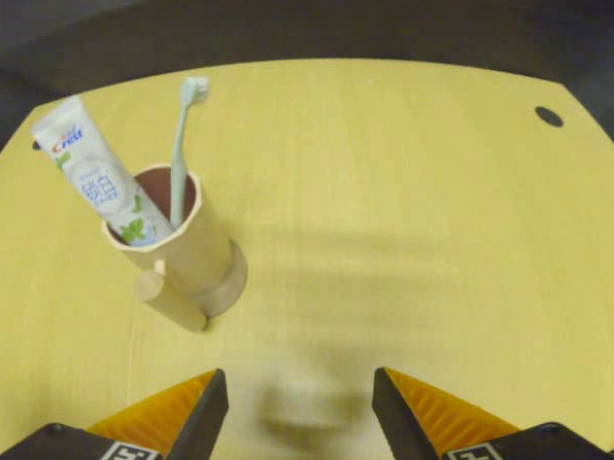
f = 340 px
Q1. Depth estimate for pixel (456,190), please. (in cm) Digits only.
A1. 28.6

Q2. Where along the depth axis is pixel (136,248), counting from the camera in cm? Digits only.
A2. 15.8

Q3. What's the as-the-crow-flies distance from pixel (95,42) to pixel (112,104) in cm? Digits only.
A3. 13.0

